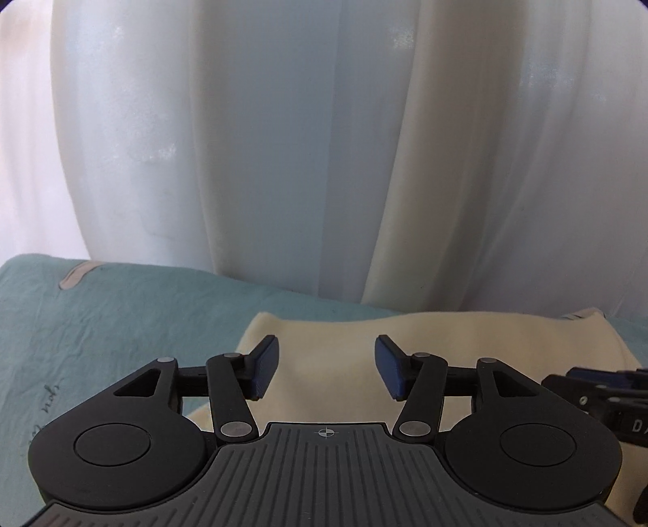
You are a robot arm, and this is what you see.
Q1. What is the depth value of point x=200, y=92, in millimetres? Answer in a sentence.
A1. Point x=200, y=92 is at a depth of 218 millimetres.

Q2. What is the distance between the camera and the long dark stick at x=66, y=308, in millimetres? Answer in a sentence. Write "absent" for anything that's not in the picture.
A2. absent

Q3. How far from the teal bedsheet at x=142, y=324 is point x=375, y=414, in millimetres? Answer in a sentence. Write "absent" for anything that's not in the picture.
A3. The direct distance between point x=375, y=414 and the teal bedsheet at x=142, y=324 works out to 203 millimetres.

